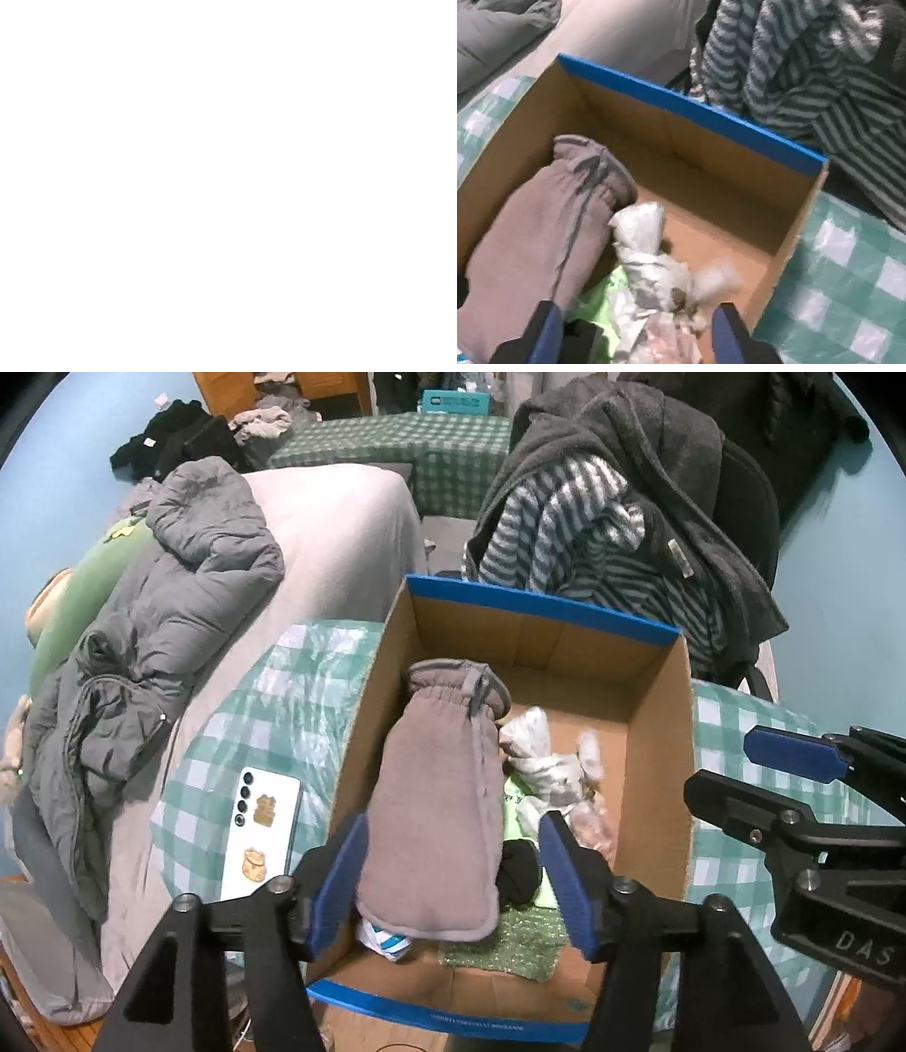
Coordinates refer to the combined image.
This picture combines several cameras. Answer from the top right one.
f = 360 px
Q1. What's the distance to the spot at pixel 852,64 from the camera position? Report lengths in centimetres. Reply in plain English.
A1. The depth is 39.4 centimetres.

Q2. Estimate the distance between the camera and the box at 766,240. Report lengths in centimetres. Reply in plain English.
A2. About 30.4 centimetres from the camera.

Q3. How do the spot at pixel 714,197 and the mitten at 544,245 compare, which is closer to the camera? Reply in plain English.
A3. Looks like the mitten at 544,245.

Q4. Next: depth of the spot at pixel 649,166 minus depth of the spot at pixel 731,126. Report lengths in centimetres. Reply in plain English.
A4. By about 11.1 centimetres.

Q5. Please determine how far apart the mitten at 544,245 and the white cloth at 649,299 are. Report lengths in centimetres. Reply in plain English.
A5. I get 9.0 centimetres.

Q6. Camera distance of the white cloth at 649,299? Report lengths in centimetres. Reply in plain English.
A6. Roughly 26.0 centimetres from the viewpoint.

Q7. Tell me how far into the scene the spot at pixel 723,166 sits, measured from the camera. Report lengths in centimetres. Reply in plain English.
A7. Around 29.7 centimetres.

Q8. Give an estimate of the distance between the spot at pixel 714,197 and the box at 766,240. Report lengths in centimetres. Reply in plain English.
A8. approx 6.0 centimetres

